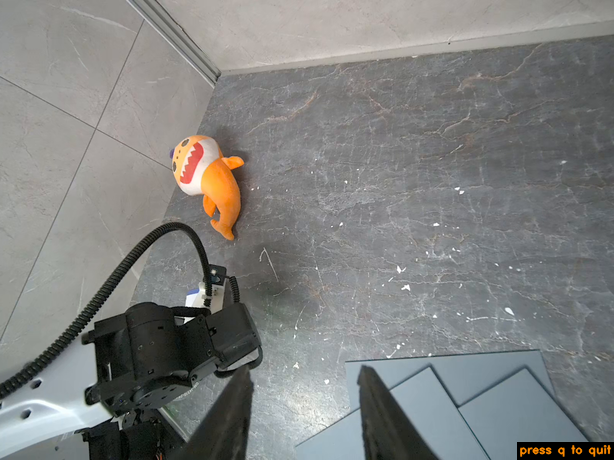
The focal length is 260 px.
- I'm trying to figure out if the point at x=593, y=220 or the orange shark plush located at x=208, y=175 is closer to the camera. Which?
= point at x=593, y=220
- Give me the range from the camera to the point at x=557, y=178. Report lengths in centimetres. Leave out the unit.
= 30.1
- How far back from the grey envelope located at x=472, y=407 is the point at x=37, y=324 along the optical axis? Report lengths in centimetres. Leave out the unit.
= 27.3
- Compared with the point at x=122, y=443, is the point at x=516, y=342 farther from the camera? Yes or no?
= No
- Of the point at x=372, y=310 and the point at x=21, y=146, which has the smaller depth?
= point at x=372, y=310
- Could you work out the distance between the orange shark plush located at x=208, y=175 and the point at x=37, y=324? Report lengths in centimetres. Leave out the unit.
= 48.7
